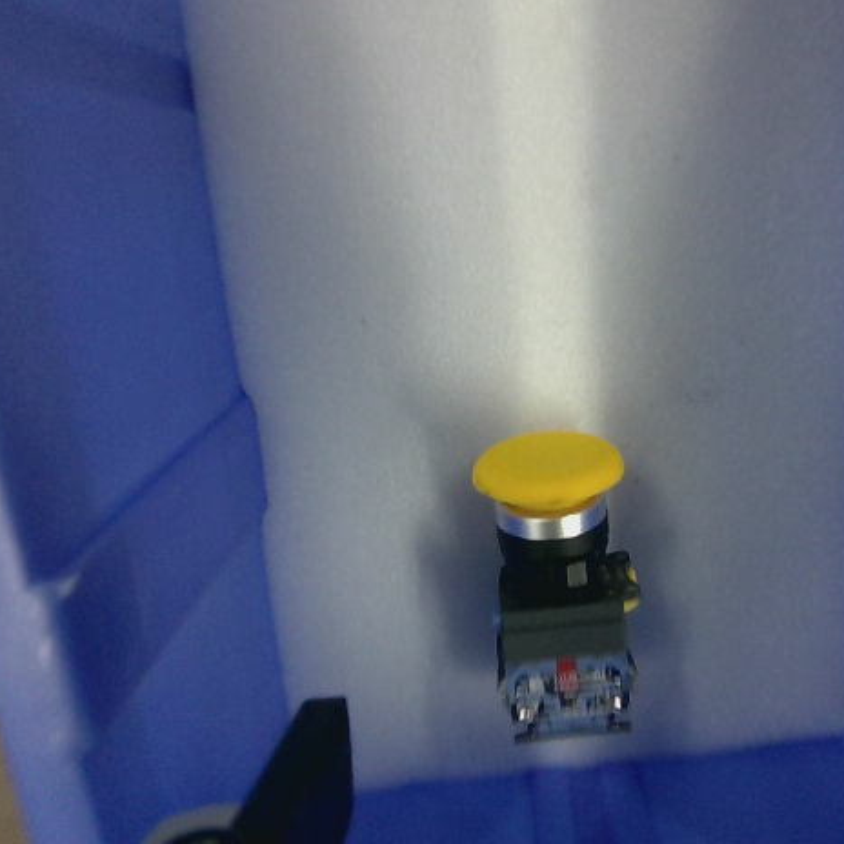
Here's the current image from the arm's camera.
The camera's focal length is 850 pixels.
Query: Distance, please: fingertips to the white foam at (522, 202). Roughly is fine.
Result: about 13 centimetres
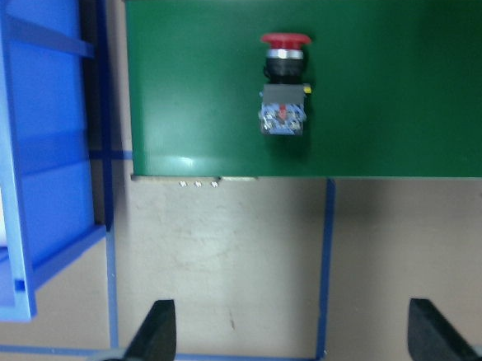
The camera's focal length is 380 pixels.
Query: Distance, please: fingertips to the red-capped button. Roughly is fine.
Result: about 22 centimetres
